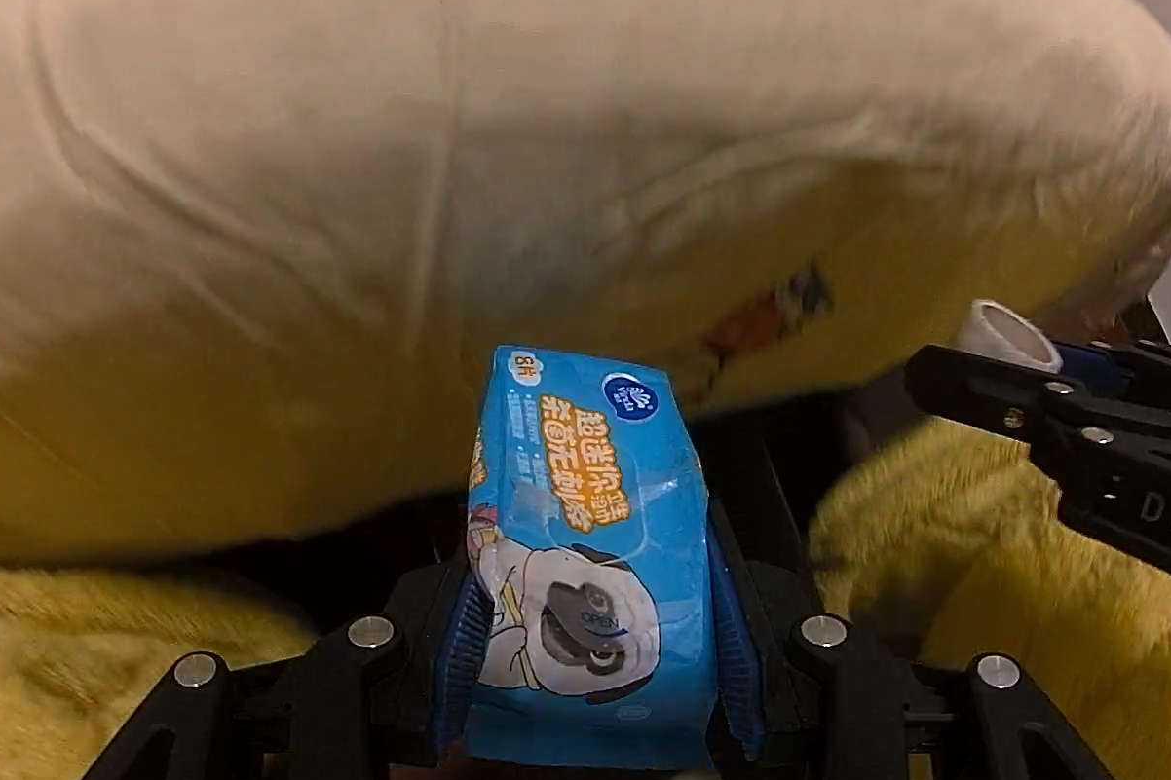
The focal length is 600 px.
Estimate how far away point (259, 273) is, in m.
0.108
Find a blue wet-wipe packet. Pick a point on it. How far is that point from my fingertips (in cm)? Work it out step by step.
Where the fingertips would meet: pixel (598, 524), depth ~ 13.1 cm
Blue wet-wipe packet: pixel (585, 477), depth ~ 10.8 cm
Ahead = object depth - fingertip depth = 10.8 - 13.1 = -2.3 cm
Right of the fingertips ~ -0.2 cm
Down from the fingertips ~ -1.5 cm
Straight-line distance = sqrt(ahead**2 + right**2 + down**2) = sqrt((-2.3)**2 + (-0.2)**2 + (-1.5)**2) = 2.8 cm
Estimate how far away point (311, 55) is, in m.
0.090
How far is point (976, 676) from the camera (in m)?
0.060
